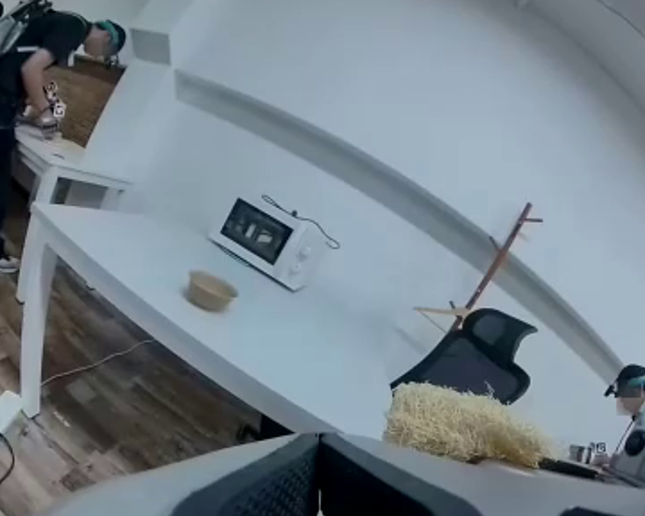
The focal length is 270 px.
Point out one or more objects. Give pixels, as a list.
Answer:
- cap [633, 378]

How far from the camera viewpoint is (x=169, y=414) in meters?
0.962

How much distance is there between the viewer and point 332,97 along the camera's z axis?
1352mm

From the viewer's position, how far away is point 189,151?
156.3 centimetres

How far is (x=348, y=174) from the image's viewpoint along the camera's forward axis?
1.465 m

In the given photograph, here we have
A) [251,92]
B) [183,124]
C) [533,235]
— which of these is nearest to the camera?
[533,235]

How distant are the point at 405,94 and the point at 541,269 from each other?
1165mm

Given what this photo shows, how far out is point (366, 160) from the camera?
141.7 cm

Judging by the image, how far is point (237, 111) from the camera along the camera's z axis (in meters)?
1.540

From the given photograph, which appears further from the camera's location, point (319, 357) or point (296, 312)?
point (296, 312)

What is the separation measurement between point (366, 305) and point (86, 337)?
4.873 feet

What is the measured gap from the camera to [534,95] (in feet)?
4.079

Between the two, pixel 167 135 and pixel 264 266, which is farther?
pixel 167 135

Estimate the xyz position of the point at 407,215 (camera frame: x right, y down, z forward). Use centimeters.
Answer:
(45.4, -23.2, 143.2)

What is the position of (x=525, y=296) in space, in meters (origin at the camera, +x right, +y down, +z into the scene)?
(1.185, 0.187, 1.357)

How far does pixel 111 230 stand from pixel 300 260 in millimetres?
621

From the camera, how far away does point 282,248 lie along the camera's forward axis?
3.357ft

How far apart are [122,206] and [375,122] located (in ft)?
4.827
